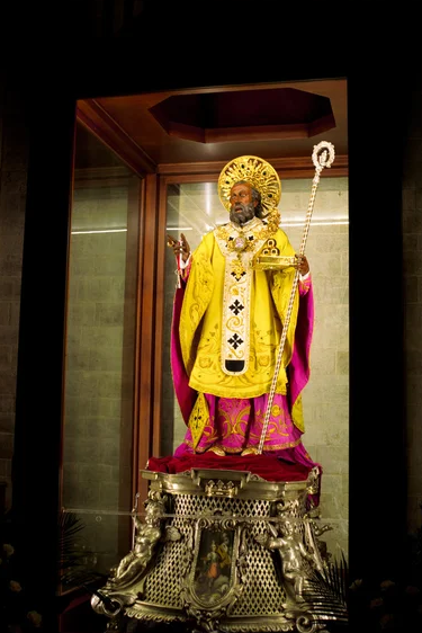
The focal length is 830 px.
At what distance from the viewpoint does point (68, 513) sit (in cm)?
401

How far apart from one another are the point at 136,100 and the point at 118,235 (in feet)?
3.21

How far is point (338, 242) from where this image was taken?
511 cm

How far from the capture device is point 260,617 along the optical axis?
3672 mm

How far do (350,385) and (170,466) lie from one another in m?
1.03

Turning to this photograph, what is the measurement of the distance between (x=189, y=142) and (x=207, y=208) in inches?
19.2

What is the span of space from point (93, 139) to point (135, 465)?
1.94m

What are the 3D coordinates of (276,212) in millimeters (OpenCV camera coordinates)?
(360, -575, 4607)

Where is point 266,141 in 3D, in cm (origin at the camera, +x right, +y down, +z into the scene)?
(33, -104, 495)

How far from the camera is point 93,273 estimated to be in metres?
4.65

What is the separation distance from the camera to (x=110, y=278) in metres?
4.93

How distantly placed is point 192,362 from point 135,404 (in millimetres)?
731

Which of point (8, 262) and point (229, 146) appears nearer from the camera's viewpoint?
point (8, 262)

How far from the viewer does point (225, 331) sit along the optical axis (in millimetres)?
4515

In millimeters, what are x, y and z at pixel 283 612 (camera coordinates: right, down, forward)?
(318, 1305, 3677)

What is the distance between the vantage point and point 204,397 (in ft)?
14.7

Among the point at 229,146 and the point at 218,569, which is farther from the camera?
the point at 229,146

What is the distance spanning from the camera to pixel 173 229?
17.7ft

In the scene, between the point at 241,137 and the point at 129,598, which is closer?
the point at 129,598

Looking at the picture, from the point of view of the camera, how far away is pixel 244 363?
442cm

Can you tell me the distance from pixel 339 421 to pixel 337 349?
17.1 inches
